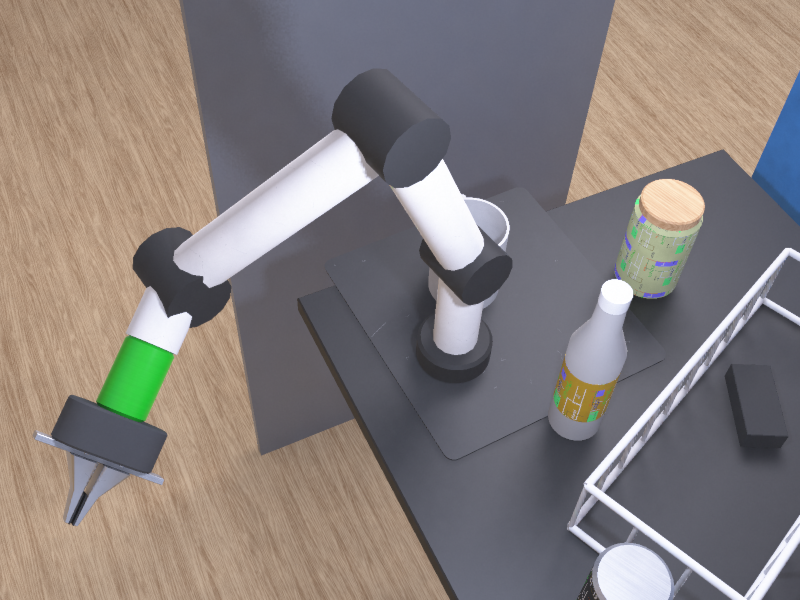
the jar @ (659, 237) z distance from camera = 109.9 cm
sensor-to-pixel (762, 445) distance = 105.9 cm
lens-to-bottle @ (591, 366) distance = 94.8 cm
